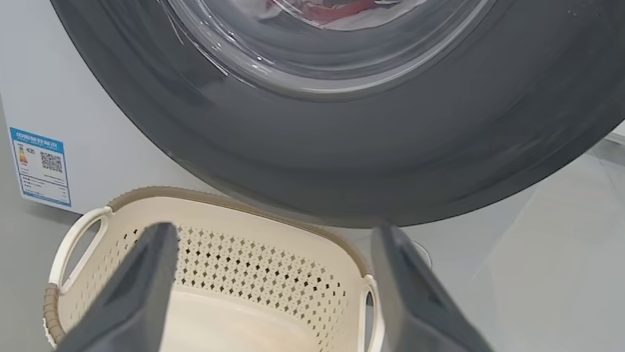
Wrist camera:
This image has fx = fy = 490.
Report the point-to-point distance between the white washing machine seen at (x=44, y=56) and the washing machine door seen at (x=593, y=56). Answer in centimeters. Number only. 49.1
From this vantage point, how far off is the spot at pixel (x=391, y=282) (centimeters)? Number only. 9.0
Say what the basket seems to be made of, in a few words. Plastic
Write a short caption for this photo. Gripper over a basket by a washing machine
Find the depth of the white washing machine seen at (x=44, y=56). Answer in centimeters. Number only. 49.8
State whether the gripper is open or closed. Open
